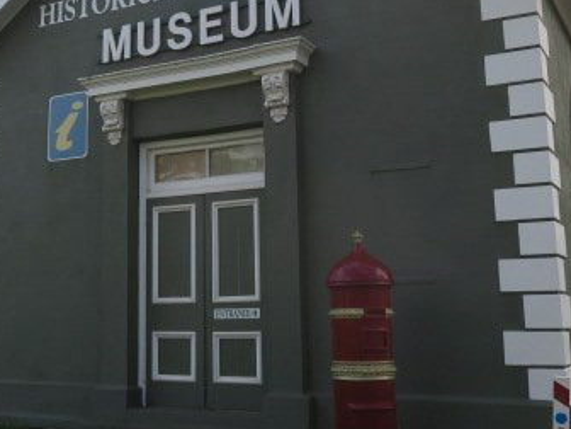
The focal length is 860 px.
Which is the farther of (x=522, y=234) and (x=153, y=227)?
(x=153, y=227)

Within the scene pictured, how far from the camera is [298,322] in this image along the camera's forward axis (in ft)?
28.0

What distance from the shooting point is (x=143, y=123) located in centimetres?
963

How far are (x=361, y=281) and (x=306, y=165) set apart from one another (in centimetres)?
190

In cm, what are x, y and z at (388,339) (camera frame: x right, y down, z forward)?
(85, 104, 738)

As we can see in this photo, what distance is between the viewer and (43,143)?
10.2 m

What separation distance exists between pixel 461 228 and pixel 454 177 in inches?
19.0

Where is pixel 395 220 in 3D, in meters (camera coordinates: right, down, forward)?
(1.04, 0.05, 8.40)

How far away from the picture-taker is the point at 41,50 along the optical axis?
10.5 m

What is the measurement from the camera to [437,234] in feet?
26.9

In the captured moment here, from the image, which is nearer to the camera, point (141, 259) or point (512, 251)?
point (512, 251)

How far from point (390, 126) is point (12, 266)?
16.0 ft

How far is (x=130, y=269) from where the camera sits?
943 centimetres

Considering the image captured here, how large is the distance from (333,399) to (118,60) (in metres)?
4.65

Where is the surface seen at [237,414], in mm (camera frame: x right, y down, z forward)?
(-495, 1995, 8735)

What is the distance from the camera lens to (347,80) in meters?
8.76

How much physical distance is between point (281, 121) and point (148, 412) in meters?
3.35

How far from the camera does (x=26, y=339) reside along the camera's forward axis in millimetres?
10010

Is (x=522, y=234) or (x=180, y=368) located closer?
(x=522, y=234)

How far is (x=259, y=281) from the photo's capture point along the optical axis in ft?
29.6

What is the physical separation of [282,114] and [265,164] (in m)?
0.55
